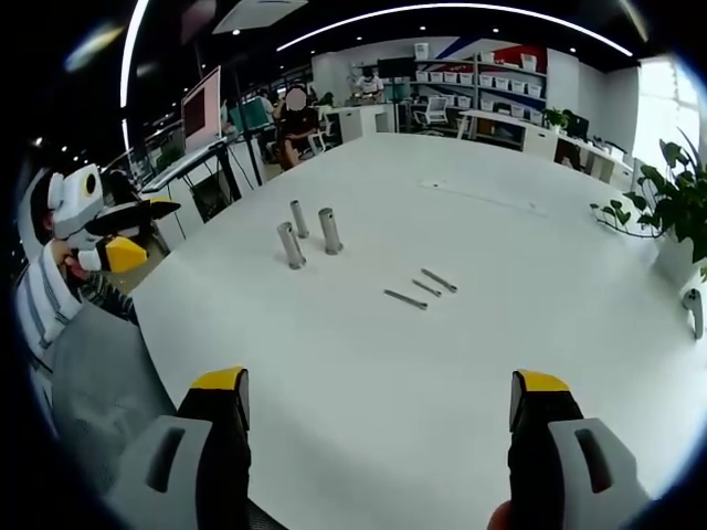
Input: I'm trying to figure out if the cotter pins near [425, 287] or pixel [394, 335] is closer to the camera. Which? Return JSON.
Output: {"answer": "pixel [394, 335]"}
Input: I'm trying to figure out if pixel [355, 307] or pixel [537, 150] is closer to the camera. Which? Return JSON.
Output: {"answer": "pixel [355, 307]"}
Input: I'm trying to figure out if pixel [433, 464] or pixel [422, 345] is closer to the camera. Which? Return JSON.
Output: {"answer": "pixel [433, 464]"}
Input: I'm trying to figure out if pixel [343, 444] or pixel [223, 224] is closer to the camera. Which? Return JSON.
Output: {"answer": "pixel [343, 444]"}
Input: Distance of the cotter pins near [425, 287] relative to pixel [223, 224]? [inches] Round it. Return JSON.
Output: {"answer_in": 18}
